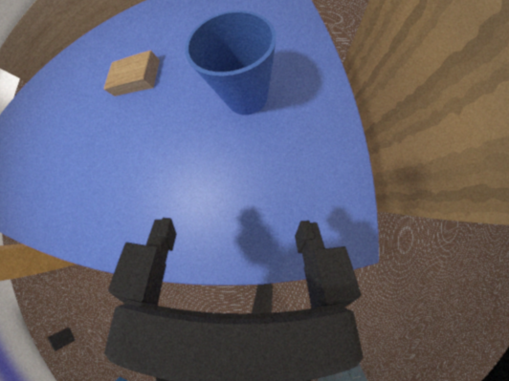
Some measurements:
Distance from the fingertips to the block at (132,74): 240 millimeters.
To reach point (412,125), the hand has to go right.
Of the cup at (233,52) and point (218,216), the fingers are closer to point (218,216).
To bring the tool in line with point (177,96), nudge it left.
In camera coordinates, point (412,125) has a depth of 326 millimeters.
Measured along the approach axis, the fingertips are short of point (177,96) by 170 millimeters.
